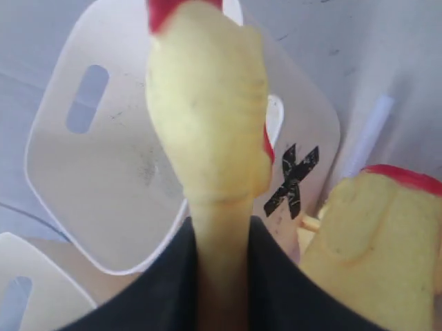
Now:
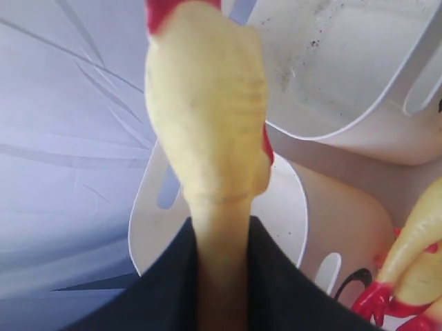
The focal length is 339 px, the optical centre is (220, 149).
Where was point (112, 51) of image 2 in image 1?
out of view
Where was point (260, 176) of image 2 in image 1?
moved
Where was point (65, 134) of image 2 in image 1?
out of view
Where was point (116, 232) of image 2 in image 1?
out of view
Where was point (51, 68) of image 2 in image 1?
out of view
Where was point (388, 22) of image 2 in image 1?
hidden
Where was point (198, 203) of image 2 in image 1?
moved
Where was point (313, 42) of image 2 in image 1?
hidden
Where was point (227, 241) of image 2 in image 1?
moved
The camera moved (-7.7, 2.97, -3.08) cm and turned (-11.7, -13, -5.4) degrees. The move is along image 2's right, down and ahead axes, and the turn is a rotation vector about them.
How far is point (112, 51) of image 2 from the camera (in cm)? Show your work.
In image 1: out of view, so can't triangulate
Depth by eye ~ 48.2 cm
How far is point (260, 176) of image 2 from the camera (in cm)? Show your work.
In image 1: it moved, so can't triangulate
Depth by eye ~ 9.9 cm
